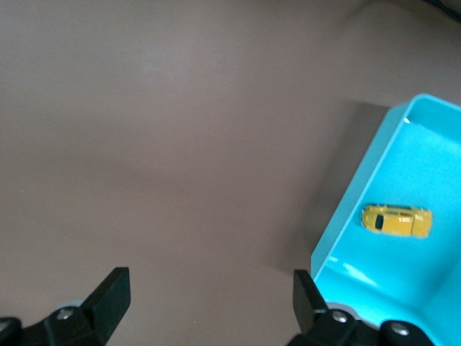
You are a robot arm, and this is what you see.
A gripper closing on the yellow beetle car at column 394, row 220 needs an opening of about 4.6 centimeters.
The distance from the camera to the yellow beetle car at column 394, row 220 is 44.9 centimeters.
The distance between the lens and the turquoise bin at column 387, row 277 is 50.0 centimeters.
